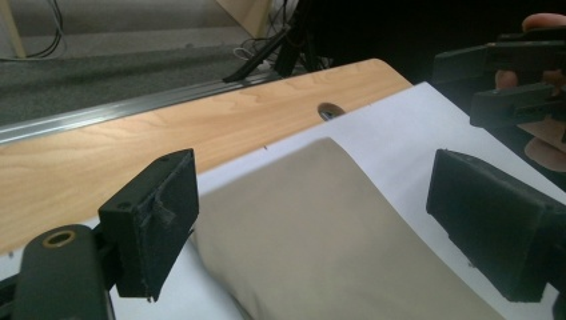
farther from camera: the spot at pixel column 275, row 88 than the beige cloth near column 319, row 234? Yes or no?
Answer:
Yes.
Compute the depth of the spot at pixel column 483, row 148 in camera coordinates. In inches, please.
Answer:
Looks like 17.5 inches.
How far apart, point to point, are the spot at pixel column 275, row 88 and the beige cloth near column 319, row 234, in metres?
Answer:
0.225 metres
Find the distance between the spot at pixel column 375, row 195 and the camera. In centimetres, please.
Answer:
It's 30.0 centimetres away.
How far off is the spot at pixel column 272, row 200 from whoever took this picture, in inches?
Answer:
Close to 10.0 inches.
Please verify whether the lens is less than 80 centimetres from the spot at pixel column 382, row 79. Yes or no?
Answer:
Yes.
